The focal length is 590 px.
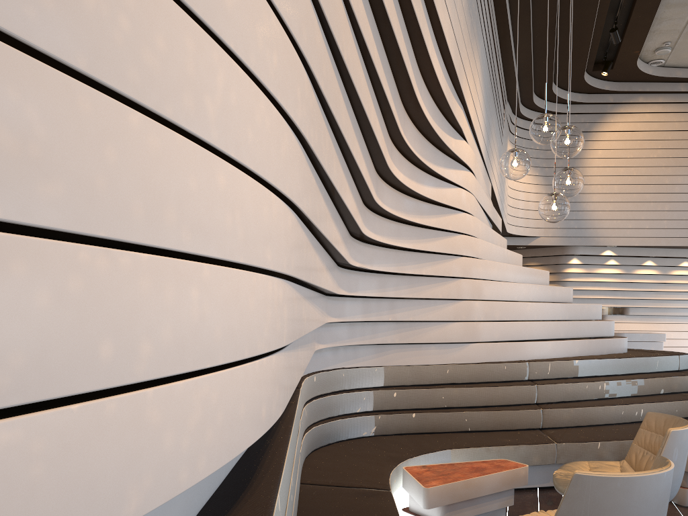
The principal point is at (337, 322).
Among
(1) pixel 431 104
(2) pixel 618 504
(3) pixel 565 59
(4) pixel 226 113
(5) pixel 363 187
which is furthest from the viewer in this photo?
(3) pixel 565 59

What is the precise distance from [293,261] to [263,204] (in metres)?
0.35

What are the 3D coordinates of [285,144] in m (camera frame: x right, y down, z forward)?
(-0.12, -0.41, 1.36)

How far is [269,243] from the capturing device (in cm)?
126

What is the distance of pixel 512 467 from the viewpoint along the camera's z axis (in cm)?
374

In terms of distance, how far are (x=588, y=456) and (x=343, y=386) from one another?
6.37 ft

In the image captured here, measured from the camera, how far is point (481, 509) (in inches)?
141

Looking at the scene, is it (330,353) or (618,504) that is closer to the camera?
(618,504)

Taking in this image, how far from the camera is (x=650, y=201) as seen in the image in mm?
12129

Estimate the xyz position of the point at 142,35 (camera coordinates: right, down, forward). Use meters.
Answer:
(-0.25, -0.37, 0.76)

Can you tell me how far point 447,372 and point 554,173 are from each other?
6.67 ft

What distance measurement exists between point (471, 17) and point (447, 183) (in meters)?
1.29

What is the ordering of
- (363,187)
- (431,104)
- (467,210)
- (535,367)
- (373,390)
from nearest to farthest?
(363,187)
(431,104)
(373,390)
(467,210)
(535,367)

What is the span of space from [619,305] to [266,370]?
13.6 metres

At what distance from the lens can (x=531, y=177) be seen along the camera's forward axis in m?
12.2

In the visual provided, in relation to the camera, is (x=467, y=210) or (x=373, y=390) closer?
(x=373, y=390)

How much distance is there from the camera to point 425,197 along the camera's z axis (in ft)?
14.1

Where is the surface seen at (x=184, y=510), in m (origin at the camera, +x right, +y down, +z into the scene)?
(-0.31, 0.38, 1.19)

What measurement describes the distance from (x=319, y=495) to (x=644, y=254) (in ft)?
38.7

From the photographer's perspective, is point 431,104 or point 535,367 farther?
point 535,367

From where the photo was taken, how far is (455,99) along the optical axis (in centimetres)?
412

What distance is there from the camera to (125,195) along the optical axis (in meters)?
0.74

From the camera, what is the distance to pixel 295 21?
1.37m
